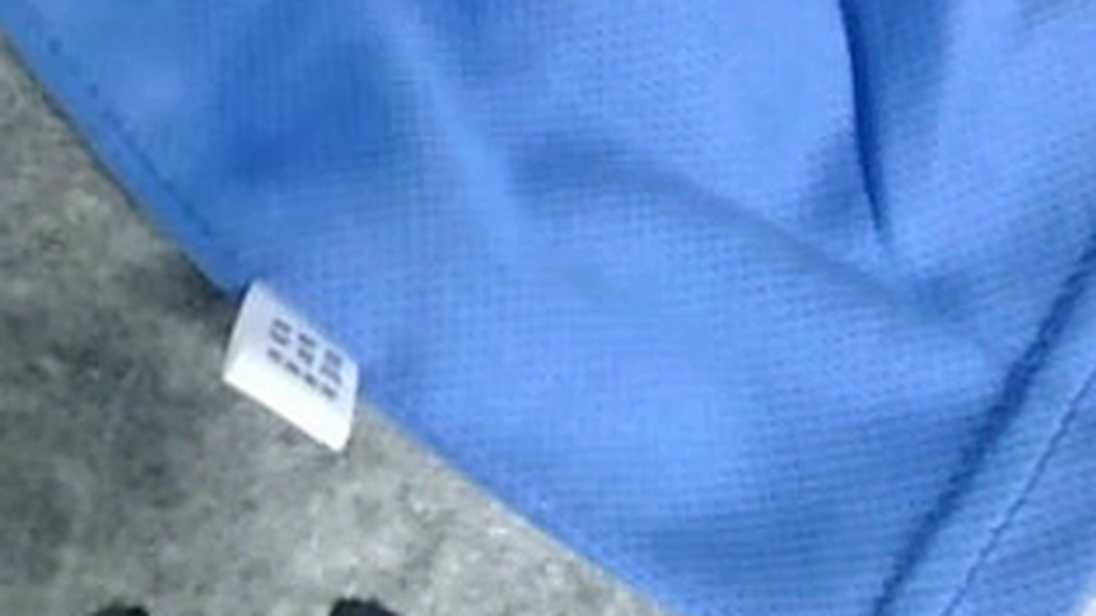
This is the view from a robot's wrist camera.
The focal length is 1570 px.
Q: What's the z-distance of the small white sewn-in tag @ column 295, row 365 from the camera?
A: Along the camera's viewing axis, the small white sewn-in tag @ column 295, row 365 is 171 mm out.
